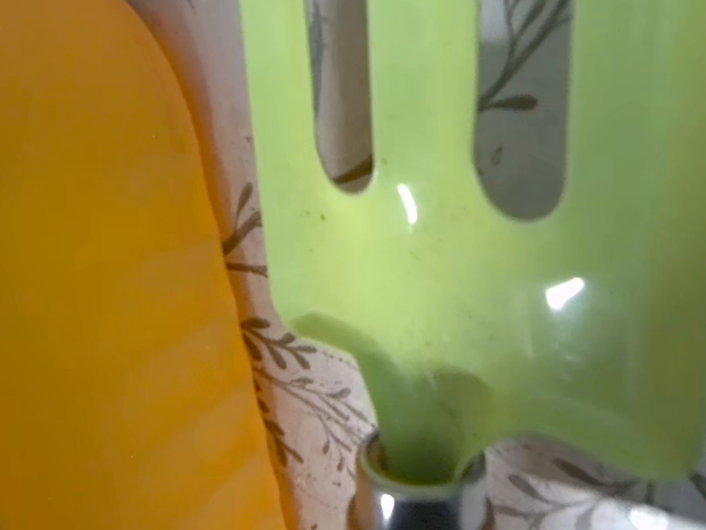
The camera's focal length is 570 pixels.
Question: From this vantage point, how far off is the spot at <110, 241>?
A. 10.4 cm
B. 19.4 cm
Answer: A. 10.4 cm

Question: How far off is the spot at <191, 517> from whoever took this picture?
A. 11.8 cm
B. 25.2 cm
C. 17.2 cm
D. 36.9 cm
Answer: A. 11.8 cm

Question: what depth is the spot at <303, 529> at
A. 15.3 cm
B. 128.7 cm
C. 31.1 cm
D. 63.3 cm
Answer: A. 15.3 cm

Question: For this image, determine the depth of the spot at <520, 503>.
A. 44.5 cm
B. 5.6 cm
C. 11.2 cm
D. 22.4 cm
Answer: C. 11.2 cm

